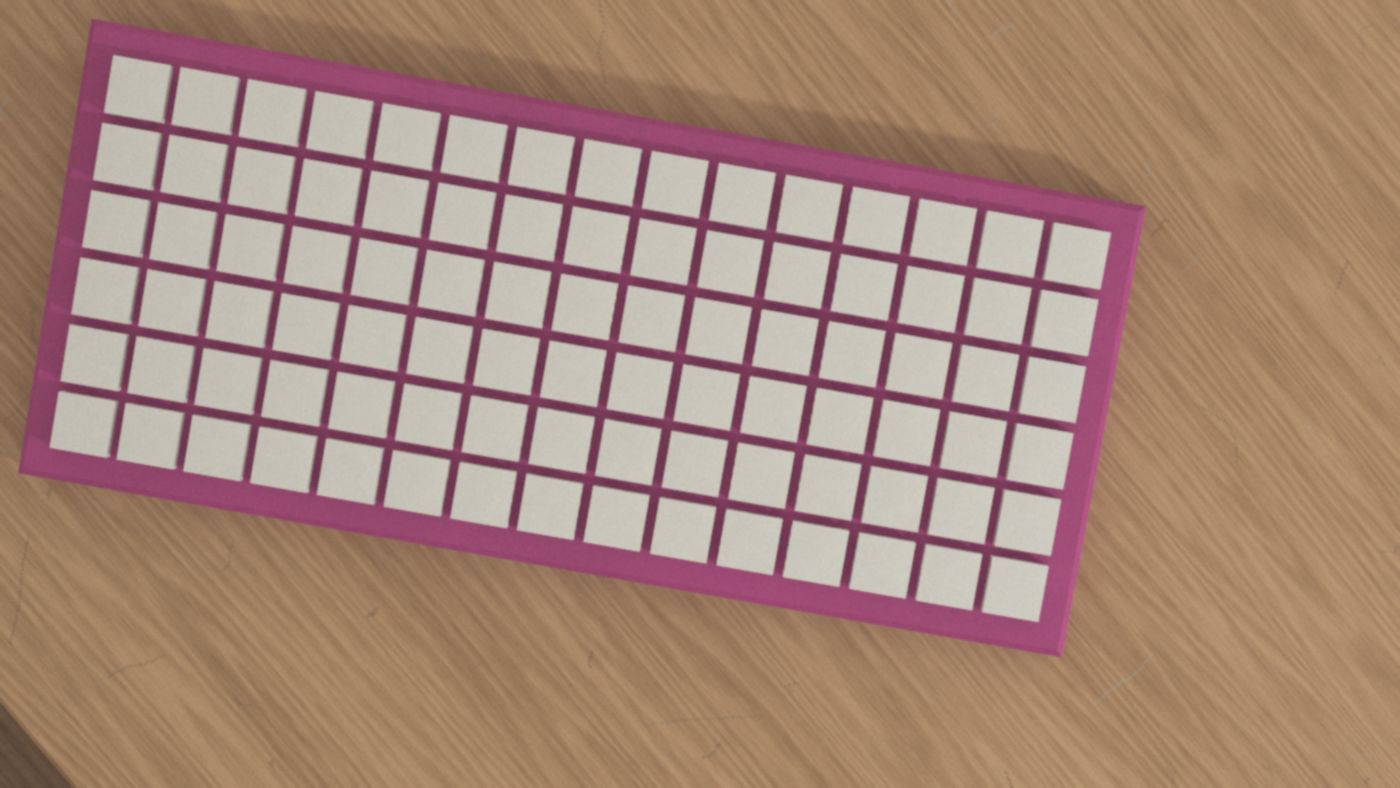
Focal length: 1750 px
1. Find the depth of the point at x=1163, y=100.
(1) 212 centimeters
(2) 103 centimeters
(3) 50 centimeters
(3) 50 centimeters
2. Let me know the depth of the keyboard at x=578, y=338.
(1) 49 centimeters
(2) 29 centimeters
(1) 49 centimeters
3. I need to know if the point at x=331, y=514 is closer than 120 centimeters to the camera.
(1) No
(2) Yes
(2) Yes
